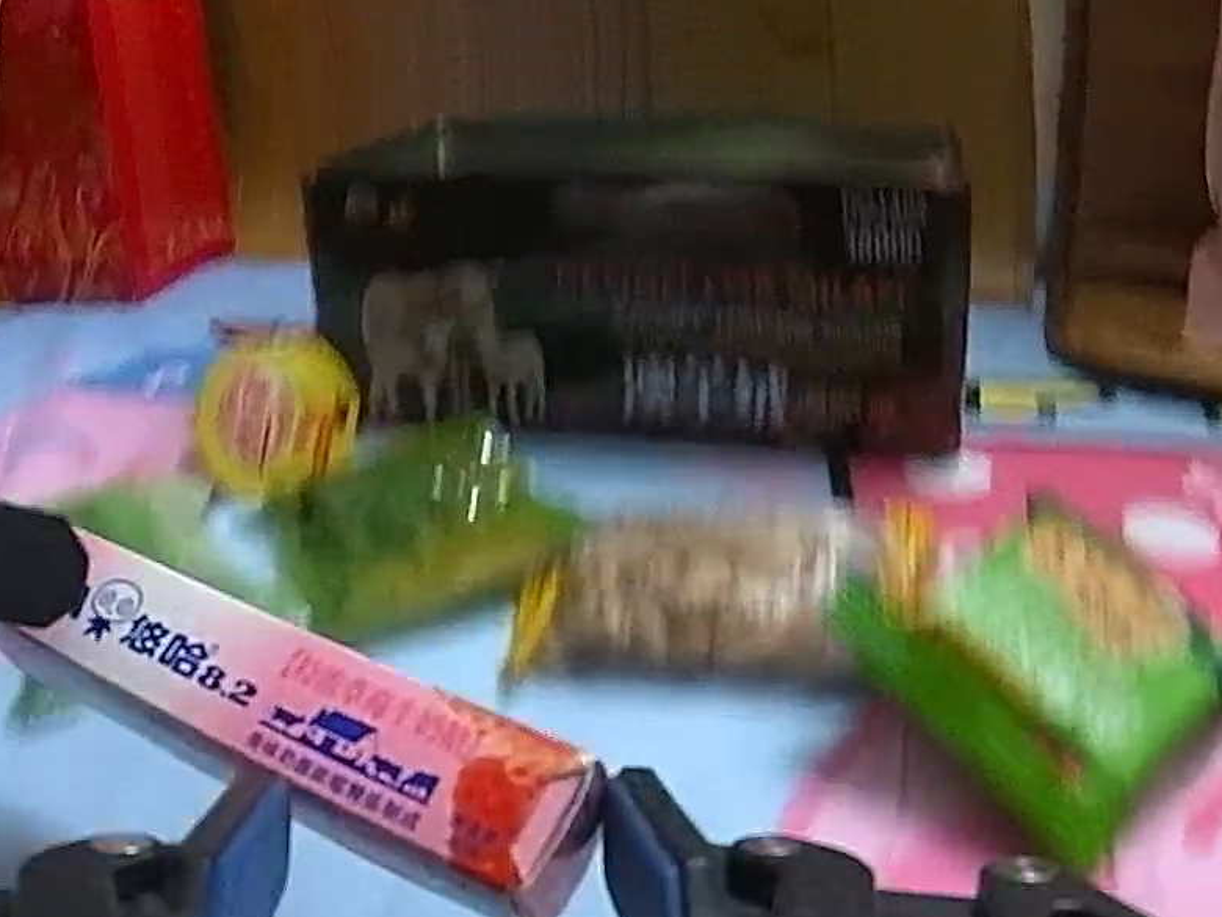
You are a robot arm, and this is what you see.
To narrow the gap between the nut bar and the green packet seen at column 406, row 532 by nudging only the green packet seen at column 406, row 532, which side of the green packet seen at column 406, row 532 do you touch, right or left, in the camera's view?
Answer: Left
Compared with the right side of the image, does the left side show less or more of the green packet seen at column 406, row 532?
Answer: More
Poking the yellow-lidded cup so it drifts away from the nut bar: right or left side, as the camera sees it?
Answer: Right
